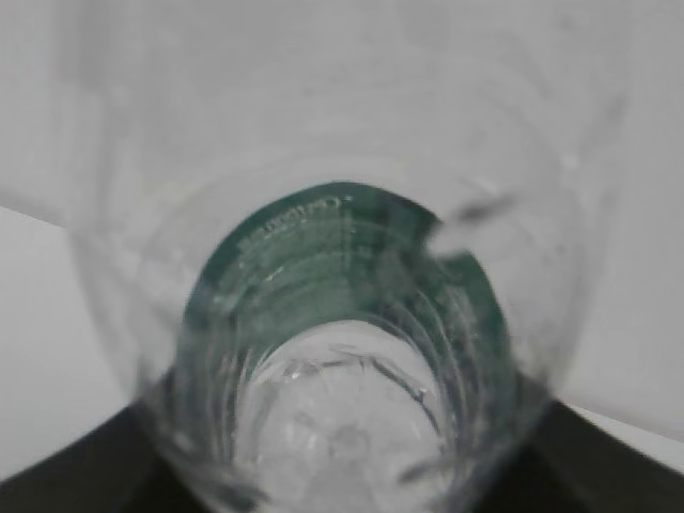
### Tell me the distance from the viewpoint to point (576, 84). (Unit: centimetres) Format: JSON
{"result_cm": 39.6}

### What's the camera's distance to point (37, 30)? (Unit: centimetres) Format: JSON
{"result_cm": 43.4}

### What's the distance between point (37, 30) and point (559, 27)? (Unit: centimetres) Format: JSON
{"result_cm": 41.3}

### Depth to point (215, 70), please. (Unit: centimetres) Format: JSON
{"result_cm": 40.6}

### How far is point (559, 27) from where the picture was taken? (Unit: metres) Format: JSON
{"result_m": 0.390}

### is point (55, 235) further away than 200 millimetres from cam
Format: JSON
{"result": true}

